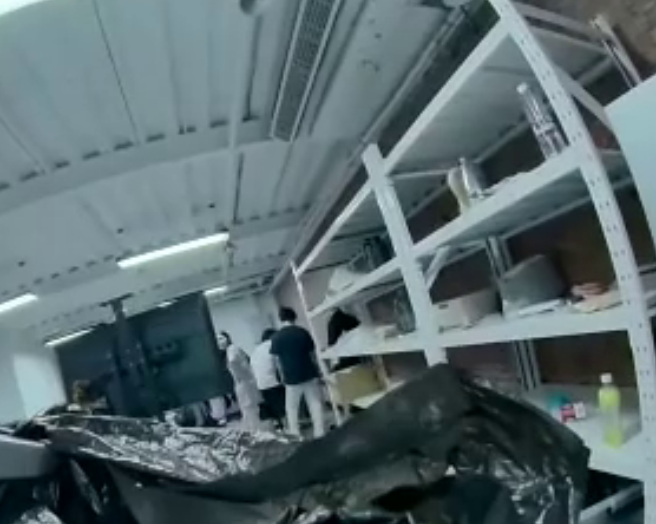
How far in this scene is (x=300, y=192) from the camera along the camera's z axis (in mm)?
4804

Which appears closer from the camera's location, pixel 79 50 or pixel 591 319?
pixel 591 319

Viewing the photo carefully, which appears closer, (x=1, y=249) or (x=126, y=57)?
(x=126, y=57)

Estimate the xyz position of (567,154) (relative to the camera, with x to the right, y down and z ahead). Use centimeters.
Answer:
(64.1, -31.3, 93.1)

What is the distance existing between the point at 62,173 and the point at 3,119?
2.295 ft

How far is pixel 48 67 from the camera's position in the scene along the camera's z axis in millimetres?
1659

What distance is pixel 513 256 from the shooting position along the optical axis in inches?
78.49

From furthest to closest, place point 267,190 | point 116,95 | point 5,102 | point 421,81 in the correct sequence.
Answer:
1. point 267,190
2. point 421,81
3. point 116,95
4. point 5,102

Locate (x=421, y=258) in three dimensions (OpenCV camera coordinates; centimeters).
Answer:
(44.6, -2.5, 176.7)

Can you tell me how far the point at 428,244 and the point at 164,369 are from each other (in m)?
1.859

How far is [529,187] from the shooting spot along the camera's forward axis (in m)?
1.072

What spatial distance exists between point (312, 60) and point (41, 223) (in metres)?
2.861

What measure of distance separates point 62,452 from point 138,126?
282.9cm

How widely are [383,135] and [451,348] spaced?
174.2 centimetres

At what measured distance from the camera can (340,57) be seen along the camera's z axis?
212.3cm

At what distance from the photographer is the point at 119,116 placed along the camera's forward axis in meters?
2.312

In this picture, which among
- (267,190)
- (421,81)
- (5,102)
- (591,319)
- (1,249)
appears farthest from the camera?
(267,190)

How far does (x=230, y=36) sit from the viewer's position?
2104mm

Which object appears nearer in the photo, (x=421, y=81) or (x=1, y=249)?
(x=421, y=81)

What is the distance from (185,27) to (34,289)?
3.922 m

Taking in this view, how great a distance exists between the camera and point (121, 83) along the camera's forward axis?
6.759ft

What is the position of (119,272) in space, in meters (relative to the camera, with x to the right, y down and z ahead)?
(-2.868, 0.037, 4.565)

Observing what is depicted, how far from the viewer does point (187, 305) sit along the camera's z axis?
95.34 inches
